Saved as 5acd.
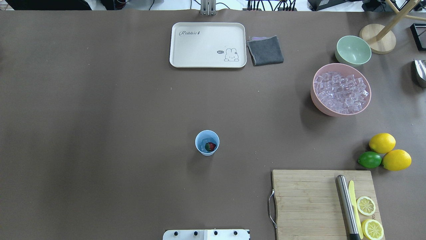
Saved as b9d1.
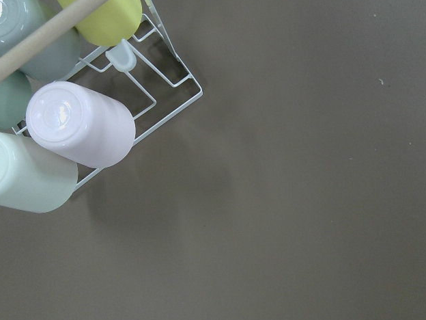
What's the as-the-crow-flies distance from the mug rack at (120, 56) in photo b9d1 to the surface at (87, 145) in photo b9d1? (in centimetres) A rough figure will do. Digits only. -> 8
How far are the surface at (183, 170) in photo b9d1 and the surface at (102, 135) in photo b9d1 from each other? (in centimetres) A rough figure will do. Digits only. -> 15
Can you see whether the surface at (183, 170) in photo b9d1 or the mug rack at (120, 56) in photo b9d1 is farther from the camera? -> surface at (183, 170) in photo b9d1
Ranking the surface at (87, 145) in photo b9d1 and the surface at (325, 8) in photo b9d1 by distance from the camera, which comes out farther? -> surface at (325, 8) in photo b9d1
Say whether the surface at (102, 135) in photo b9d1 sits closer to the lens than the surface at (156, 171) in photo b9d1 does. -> yes
